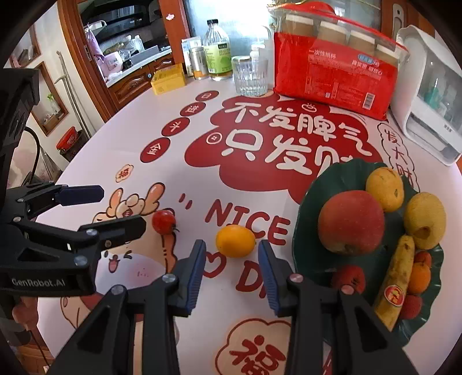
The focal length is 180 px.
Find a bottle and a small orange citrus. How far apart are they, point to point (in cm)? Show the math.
Bottle: at (216, 51), depth ~ 34.9 cm
Small orange citrus: at (235, 241), depth ~ 15.1 cm
Gap across the image ~ 43.1 cm
Depth gap = 34.9 - 15.1 = 19.8 cm
Total distance = sqrt(gap across the image**2 + depth gap**2) = sqrt(43.1**2 + 19.8**2) = 47.4 cm
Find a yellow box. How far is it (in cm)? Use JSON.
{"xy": [168, 79], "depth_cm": 40.4}
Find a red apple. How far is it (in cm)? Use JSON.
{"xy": [351, 226], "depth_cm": 11.4}
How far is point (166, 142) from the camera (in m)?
0.28
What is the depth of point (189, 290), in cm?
7.4
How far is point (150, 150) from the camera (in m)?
0.28
